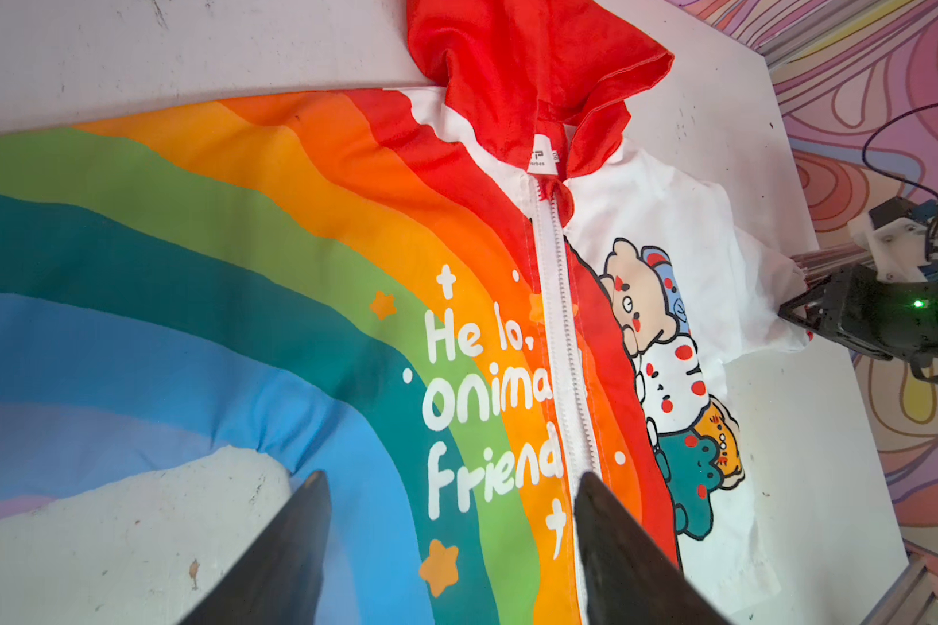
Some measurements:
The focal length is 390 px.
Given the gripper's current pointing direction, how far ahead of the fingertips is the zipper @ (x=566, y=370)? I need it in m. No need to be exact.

About 0.16 m.

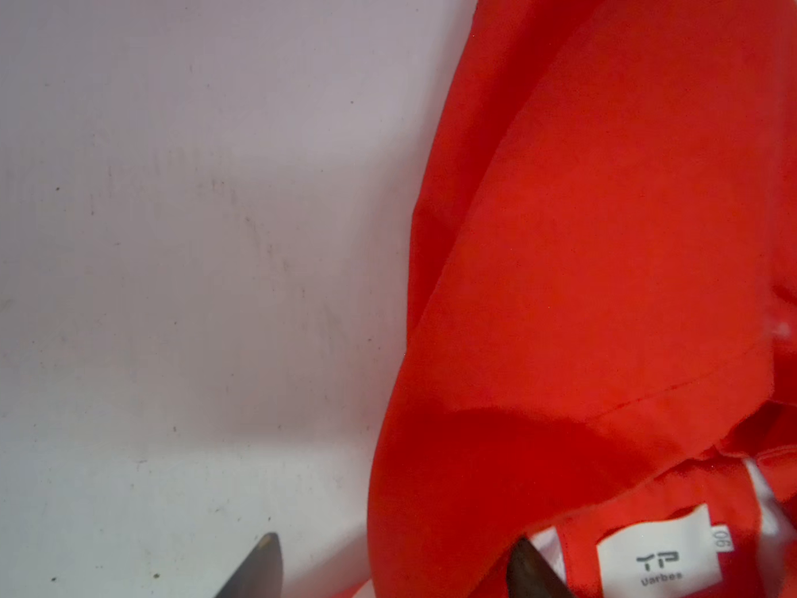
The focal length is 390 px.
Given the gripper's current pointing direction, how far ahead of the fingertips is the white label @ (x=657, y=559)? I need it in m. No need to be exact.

About 0.03 m.

